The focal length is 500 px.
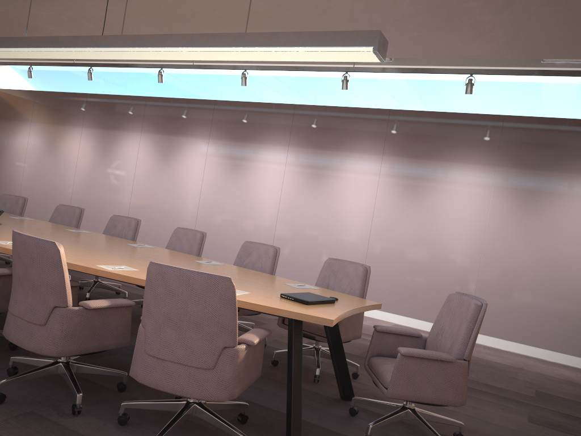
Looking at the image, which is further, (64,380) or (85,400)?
(64,380)

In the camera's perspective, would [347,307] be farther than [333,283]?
No

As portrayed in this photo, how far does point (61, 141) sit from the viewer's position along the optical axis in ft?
33.9

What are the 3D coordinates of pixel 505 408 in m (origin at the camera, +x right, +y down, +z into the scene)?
(1.77, 1.56, 4.12)

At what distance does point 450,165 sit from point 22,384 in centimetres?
571

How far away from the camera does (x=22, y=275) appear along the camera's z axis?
2.82m

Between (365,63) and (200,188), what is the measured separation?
3.44 metres

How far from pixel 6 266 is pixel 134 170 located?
10.6 ft

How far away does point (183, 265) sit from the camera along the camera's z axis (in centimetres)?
404

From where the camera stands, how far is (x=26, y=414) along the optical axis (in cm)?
271

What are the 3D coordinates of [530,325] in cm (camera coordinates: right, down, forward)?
(304, 136, 639)

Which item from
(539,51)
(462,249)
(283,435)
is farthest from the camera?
(462,249)

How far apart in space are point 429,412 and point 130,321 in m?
1.99

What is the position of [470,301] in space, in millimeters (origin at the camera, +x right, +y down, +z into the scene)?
(1132, 528, 3173)

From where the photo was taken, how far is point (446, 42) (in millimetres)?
4669

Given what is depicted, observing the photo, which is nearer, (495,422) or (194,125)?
(495,422)

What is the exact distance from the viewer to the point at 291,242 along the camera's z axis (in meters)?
7.92

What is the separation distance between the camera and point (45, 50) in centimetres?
456

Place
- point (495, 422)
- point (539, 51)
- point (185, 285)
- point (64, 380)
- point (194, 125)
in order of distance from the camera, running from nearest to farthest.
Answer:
point (185, 285) → point (64, 380) → point (495, 422) → point (539, 51) → point (194, 125)

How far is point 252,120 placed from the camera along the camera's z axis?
837cm

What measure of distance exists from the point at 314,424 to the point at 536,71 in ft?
14.3

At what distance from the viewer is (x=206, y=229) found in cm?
864

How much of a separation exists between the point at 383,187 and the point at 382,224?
54 cm
